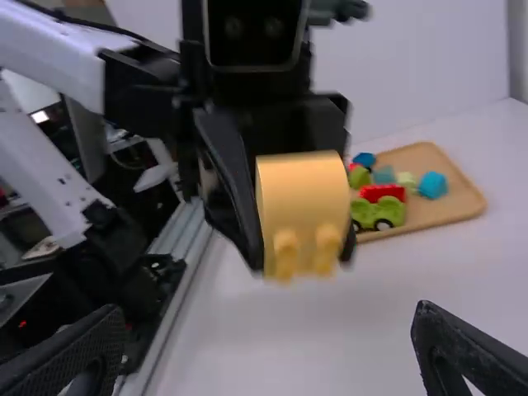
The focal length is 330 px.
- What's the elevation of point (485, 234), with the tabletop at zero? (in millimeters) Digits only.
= 0
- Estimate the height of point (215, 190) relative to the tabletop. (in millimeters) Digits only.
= 263
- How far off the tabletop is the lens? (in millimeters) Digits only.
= 326
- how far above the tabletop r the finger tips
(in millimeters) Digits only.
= 255
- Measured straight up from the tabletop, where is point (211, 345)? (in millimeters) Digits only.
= 0
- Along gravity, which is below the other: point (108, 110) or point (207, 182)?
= point (207, 182)
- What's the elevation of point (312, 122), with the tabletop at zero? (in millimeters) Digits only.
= 278
